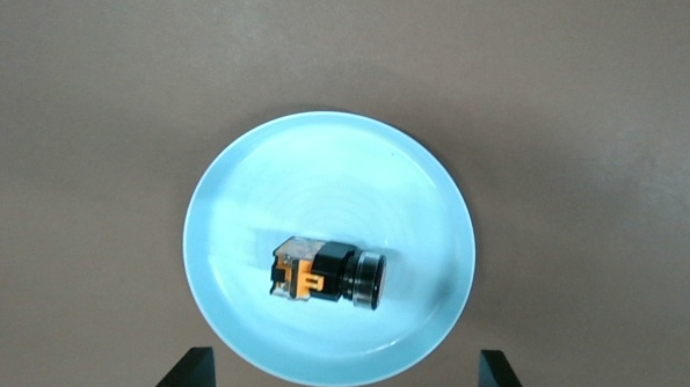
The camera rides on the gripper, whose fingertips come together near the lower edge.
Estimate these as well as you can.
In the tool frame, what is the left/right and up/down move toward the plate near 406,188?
Right: 3.0 cm; up: 6.2 cm
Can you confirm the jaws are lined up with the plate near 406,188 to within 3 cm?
No
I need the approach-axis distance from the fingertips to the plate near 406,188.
12.4 cm
